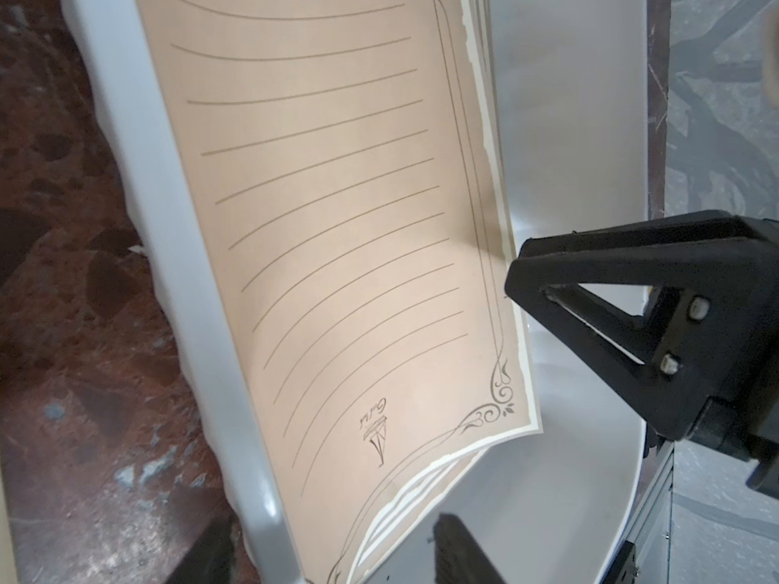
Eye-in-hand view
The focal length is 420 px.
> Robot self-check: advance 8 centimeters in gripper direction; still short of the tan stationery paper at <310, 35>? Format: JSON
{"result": true}
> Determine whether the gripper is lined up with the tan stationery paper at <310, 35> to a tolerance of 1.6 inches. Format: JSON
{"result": false}
